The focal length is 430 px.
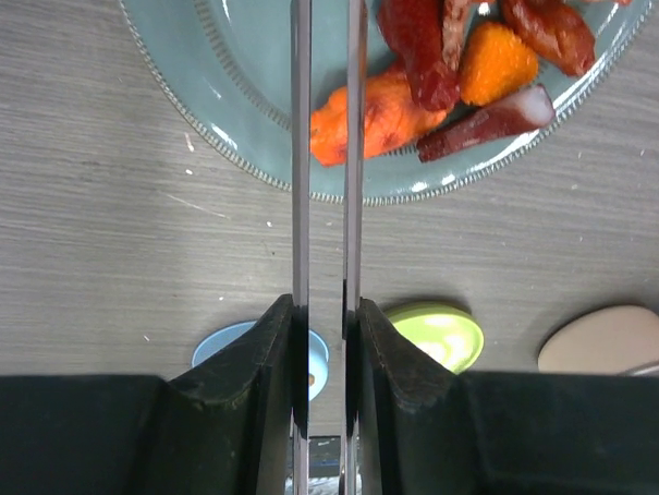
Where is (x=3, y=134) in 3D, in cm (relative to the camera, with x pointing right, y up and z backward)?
(-15.3, 5.3, -19.9)

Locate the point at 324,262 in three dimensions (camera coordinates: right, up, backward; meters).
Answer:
(-0.004, -0.010, -0.286)

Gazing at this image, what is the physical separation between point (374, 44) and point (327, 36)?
0.069 feet

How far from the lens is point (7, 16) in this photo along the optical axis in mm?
170

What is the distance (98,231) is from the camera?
24.4 cm

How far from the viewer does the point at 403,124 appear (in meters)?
0.20

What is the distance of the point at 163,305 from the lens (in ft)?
0.96

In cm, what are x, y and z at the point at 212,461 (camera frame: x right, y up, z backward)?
(-1.5, -2.8, -5.4)

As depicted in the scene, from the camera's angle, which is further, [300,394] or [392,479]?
[300,394]

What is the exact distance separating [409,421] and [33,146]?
22.7 cm

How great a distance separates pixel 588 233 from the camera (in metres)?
0.31

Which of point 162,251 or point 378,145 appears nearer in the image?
point 378,145

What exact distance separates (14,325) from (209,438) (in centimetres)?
30.7

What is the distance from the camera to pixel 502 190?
10.50 inches

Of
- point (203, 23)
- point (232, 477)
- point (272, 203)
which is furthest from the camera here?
point (272, 203)

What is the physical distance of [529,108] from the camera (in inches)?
7.31

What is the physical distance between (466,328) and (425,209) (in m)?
0.12

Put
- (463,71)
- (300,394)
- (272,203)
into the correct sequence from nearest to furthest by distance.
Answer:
(300,394)
(463,71)
(272,203)

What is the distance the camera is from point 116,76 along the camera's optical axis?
19.0 centimetres

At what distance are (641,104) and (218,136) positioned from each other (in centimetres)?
23.2

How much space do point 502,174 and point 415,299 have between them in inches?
4.53

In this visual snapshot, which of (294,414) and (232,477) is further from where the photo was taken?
(294,414)

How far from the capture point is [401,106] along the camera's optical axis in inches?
7.50
